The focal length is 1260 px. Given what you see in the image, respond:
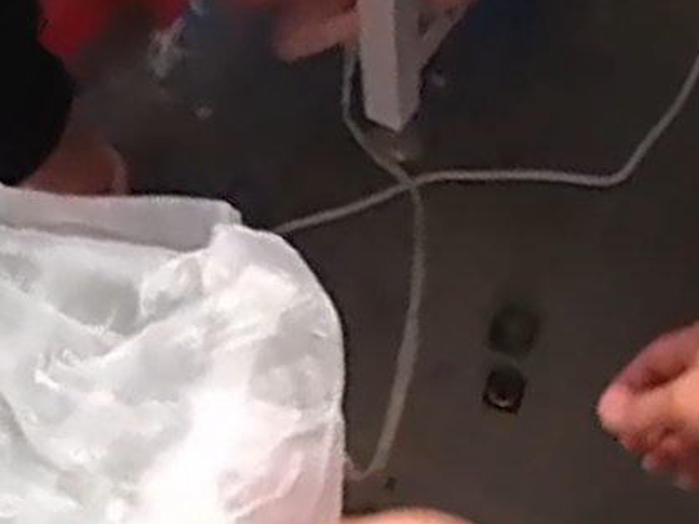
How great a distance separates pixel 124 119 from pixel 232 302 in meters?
0.656

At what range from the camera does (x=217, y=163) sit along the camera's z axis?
1248 mm

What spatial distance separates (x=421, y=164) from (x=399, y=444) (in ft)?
0.967

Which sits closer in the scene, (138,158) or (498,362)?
(498,362)

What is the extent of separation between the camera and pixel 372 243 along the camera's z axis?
44.61 inches

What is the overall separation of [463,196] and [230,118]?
23.8 cm

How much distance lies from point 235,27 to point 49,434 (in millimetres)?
812

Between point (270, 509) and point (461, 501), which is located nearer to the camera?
point (270, 509)

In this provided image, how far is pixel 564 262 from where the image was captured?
1124 mm

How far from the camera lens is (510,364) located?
3.609ft

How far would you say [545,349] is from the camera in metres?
1.101

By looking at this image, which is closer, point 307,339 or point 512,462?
point 307,339

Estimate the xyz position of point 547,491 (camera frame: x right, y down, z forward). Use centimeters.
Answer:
(16.3, 18.9, 102.0)

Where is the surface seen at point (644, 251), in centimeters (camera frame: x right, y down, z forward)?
(26.3, -0.9, 110.7)

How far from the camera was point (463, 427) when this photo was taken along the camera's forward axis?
3.505ft

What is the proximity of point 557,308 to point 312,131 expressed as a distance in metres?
0.296

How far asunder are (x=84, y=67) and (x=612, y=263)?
1.751ft

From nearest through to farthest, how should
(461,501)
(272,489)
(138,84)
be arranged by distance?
(272,489) → (461,501) → (138,84)

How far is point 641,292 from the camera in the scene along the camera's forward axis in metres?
1.097

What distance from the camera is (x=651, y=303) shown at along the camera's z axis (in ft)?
3.583

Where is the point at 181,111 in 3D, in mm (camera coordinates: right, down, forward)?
(-161, -145, 1242)

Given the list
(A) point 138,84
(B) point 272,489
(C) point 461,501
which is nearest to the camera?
(B) point 272,489

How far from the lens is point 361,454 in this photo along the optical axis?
42.69 inches
